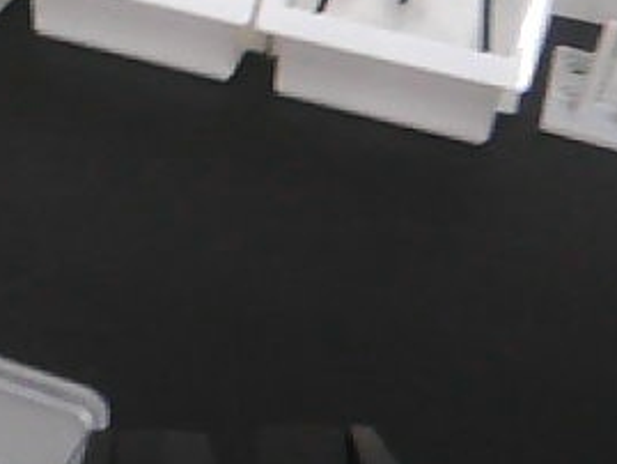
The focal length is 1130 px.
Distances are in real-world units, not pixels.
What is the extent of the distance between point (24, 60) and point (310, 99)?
0.175 m

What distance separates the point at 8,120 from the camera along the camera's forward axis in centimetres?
62.0

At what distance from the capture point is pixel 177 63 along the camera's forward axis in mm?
690

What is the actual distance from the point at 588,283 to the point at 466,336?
0.283 feet

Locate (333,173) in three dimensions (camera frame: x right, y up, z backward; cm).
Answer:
(1.4, 3.2, -62.9)

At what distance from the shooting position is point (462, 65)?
0.631m

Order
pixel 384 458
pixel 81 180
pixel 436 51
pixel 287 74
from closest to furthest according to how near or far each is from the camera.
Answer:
1. pixel 384 458
2. pixel 81 180
3. pixel 436 51
4. pixel 287 74

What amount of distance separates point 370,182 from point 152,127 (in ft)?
0.415

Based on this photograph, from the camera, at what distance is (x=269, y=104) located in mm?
677

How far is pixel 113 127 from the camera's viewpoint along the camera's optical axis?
2.069 feet

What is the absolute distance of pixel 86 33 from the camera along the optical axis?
692 mm

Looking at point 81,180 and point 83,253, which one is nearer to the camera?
point 83,253

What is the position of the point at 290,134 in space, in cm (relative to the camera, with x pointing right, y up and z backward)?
(-1.1, 5.6, -65.3)

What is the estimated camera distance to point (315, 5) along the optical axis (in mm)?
708

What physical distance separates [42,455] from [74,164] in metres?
0.206

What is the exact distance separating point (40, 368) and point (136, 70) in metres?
0.261

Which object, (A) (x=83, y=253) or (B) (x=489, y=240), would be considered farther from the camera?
(B) (x=489, y=240)

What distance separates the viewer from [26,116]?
2.050 feet

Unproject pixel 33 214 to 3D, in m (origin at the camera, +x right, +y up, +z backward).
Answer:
(-0.137, 0.008, -0.557)

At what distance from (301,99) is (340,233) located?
0.427 ft

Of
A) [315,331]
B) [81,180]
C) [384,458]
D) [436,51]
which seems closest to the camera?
[384,458]

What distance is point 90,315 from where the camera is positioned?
50.6cm

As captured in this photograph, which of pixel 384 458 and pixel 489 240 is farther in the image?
pixel 489 240
